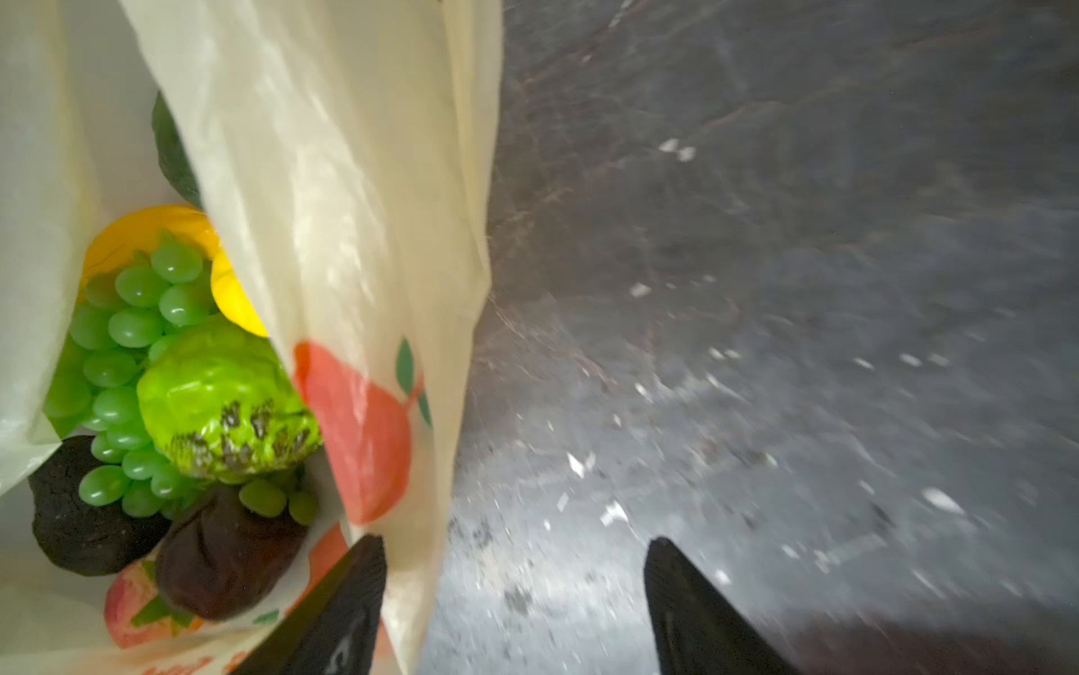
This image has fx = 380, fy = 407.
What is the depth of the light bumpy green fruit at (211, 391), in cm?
14.7
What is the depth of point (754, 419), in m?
0.146
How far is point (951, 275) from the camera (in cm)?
12.7
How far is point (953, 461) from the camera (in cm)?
12.9
